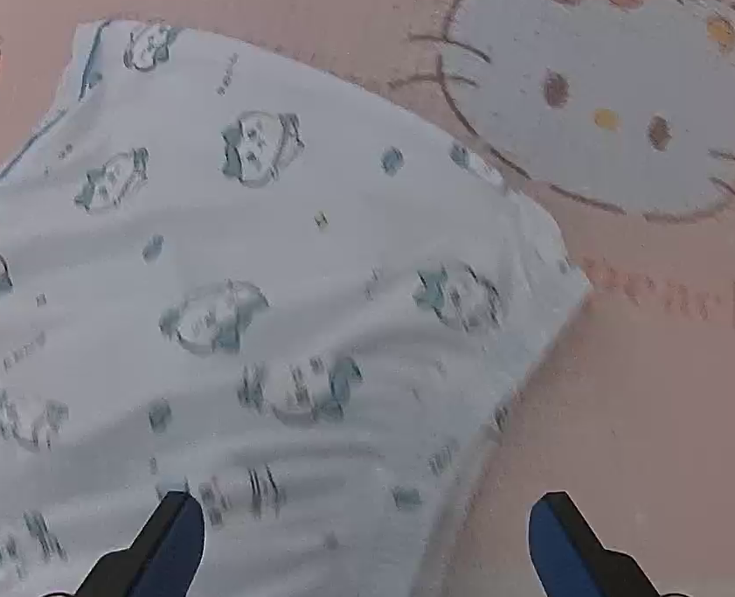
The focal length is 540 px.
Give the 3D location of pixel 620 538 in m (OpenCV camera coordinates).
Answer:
(0.100, 0.093, 0.180)

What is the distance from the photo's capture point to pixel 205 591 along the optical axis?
14.8cm

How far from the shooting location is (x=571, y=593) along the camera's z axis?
82 millimetres

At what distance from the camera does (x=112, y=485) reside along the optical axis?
171mm

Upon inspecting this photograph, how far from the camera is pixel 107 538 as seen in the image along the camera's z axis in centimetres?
15.9

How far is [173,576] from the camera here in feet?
0.284

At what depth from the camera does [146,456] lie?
7.07 inches

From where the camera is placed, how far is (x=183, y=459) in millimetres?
179

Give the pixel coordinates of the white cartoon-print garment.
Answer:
[196, 316]

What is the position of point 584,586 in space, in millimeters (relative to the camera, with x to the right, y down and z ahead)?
(38, 49, 78)

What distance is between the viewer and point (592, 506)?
189mm
